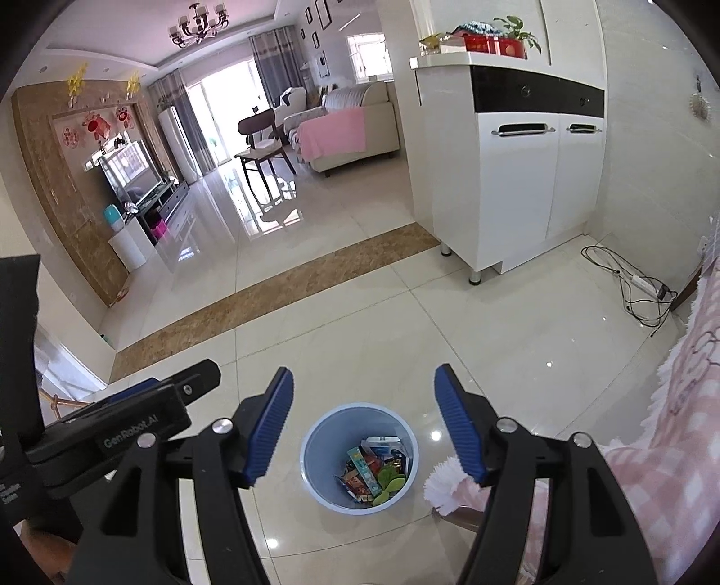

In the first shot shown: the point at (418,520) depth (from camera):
21.4 inches
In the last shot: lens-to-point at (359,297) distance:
45.6 inches
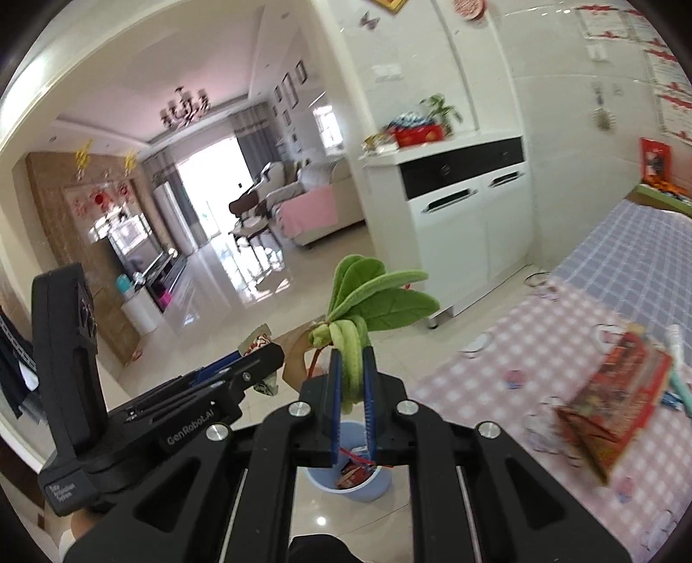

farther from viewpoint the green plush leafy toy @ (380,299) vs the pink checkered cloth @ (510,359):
The pink checkered cloth
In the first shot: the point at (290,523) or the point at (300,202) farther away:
The point at (300,202)
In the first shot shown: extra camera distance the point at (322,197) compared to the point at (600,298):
45.3 inches
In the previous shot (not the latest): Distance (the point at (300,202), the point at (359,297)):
50.4 inches
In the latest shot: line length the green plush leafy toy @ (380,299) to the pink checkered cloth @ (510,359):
8.2 inches
